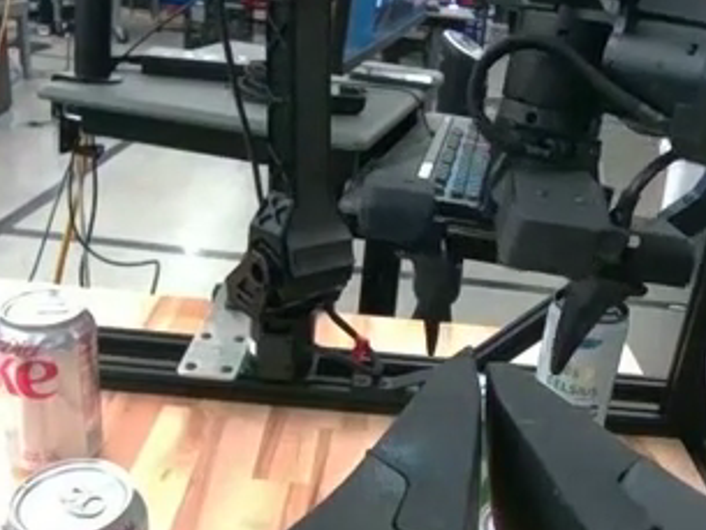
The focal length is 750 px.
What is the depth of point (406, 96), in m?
1.247
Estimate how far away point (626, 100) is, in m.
0.354
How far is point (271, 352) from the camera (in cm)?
63.5
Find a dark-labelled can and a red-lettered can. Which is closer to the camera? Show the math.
Dark-labelled can: pixel (75, 505), depth ≈ 34.5 cm
Red-lettered can: pixel (45, 334), depth ≈ 49.3 cm
Comparison: 34.5 < 49.3
Closer to the camera: dark-labelled can
